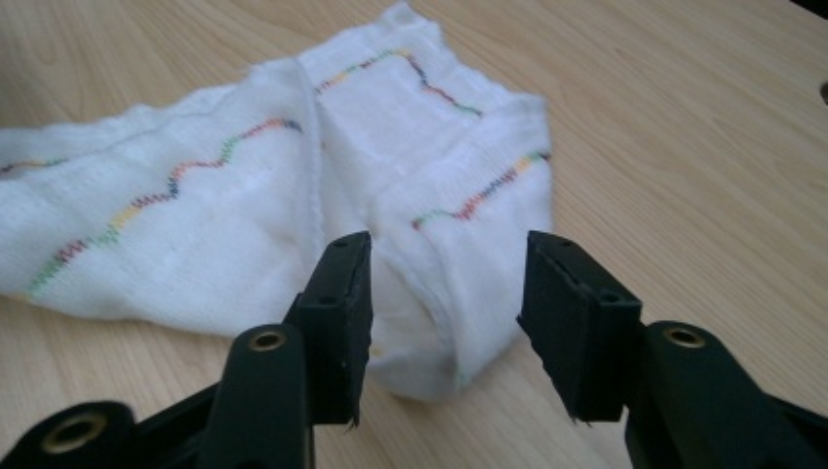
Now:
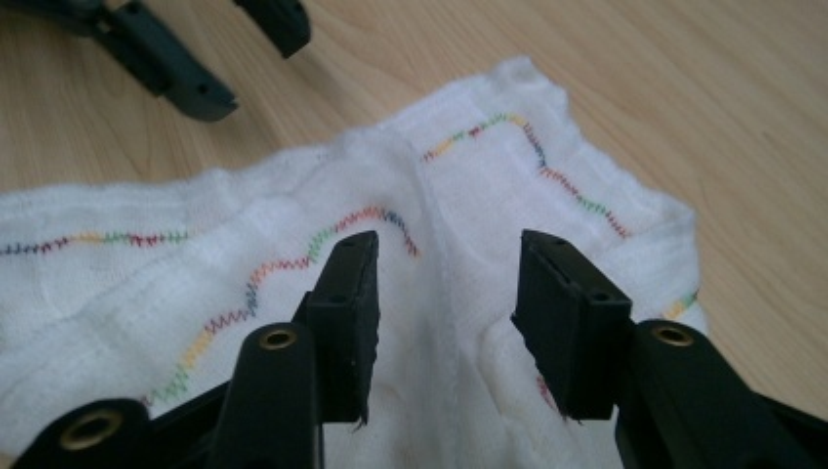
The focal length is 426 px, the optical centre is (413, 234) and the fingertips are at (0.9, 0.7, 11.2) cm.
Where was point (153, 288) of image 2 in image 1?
[83, 171]
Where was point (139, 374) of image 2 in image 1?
[74, 223]
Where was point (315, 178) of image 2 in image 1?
[225, 102]
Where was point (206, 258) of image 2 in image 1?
[130, 155]
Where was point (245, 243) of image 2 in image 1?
[164, 147]
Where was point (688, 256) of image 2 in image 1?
[538, 129]
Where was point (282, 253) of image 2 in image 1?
[198, 155]
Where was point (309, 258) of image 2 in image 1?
[223, 160]
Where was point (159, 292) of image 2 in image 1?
[88, 174]
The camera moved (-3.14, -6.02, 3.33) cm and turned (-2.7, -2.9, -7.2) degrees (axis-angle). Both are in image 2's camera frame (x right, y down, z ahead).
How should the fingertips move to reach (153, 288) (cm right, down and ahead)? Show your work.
Same point in image 1: (83, 171)
Lens distortion: small
With the camera's turn undone = (83, 171) rotated by (2.7, 2.9, 7.2) degrees = (124, 114)
Parallax in y = 114 - 288 = -174 px
Pixels from centre = 114 - 234 = -120 px
Depth = (focal length * move down - pixels from centre * move ahead) / parallax = (426 * (-6.02) - (-120) * 3.33) / (-174) = (-2564.52 - (-399.6)) / (-174) = -2164.92 / (-174) = 12.4 cm
Right of the camera = (x - centre x) * depth / focal length = (153 - 413) * 12.4 / 426 = -7.6 cm
Down from the camera = (y - centre y) * depth / focal length = (288 - 234) * 12.4 / 426 = 1.6 cm
Offset = (right, down, depth) - fingertips = (-7.6, 1.6, 12.4) - (0.9, 0.7, 11.2) = (-8.5, 0.9, 1.2) cm
Between the fingers? no
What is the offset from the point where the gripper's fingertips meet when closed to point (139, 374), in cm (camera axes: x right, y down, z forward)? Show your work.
Same point in image 1: (74, 223)
Lens distortion: small
With the camera's turn undone = (74, 223) rotated by (2.7, 2.9, 7.2) degrees = (112, 164)
Parallax in y = 164 - 374 = -210 px
Pixels from centre = 164 - 234 = -70 px
Depth = (focal length * move down - pixels from centre * move ahead) / parallax = (426 * (-6.02) - (-70) * 3.33) / (-210) = (-2564.52 - (-233.1)) / (-210) = -2331.42 / (-210) = 11.1 cm
Right of the camera = (x - centre x) * depth / focal length = (139 - 413) * 11.1 / 426 = -7.1 cm
Down from the camera = (y - centre y) * depth / focal length = (374 - 234) * 11.1 / 426 = 3.6 cm
Offset = (right, down, depth) - fingertips = (-7.1, 3.6, 11.1) - (0.9, 0.7, 11.2) = (-8.0, 2.9, -0.1) cm
Between the fingers? no
